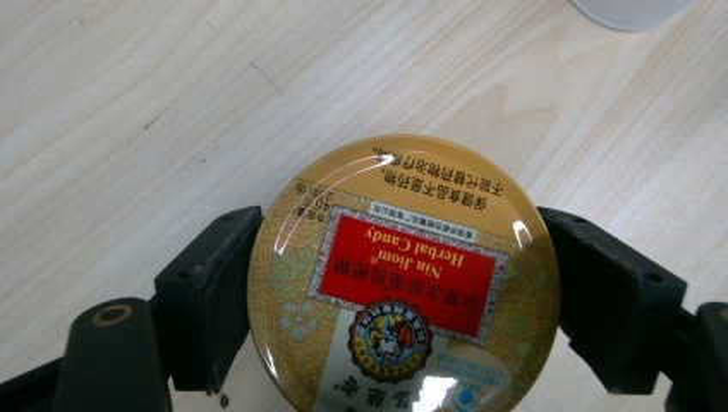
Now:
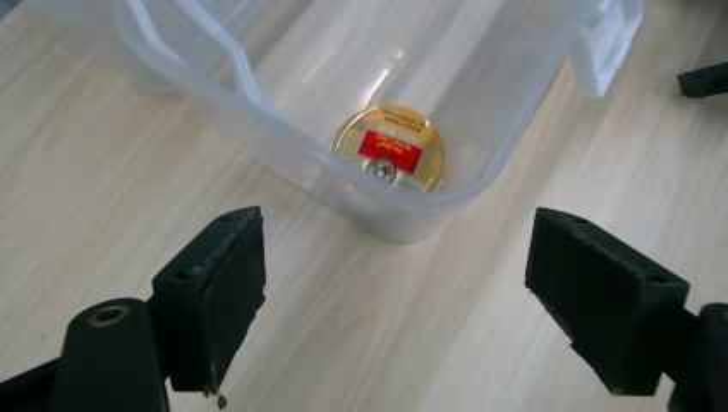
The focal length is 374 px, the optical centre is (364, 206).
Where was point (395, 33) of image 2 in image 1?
out of view
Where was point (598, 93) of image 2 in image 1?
out of view
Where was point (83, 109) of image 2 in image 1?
out of view
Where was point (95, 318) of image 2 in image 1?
on the gripper
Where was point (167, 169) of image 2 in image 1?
out of view
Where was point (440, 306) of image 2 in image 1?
[646, 124]
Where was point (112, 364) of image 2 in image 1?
on the gripper
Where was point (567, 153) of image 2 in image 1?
out of view
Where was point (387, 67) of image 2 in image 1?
out of view
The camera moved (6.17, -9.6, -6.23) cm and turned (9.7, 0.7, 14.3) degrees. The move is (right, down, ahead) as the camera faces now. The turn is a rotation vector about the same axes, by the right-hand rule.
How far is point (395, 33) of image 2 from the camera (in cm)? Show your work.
Same point in image 1: out of view, so can't triangulate
Estimated depth ≈ 28.6 cm
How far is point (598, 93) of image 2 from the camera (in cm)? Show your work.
Same point in image 1: out of view, so can't triangulate
Estimated depth ≈ 20.5 cm
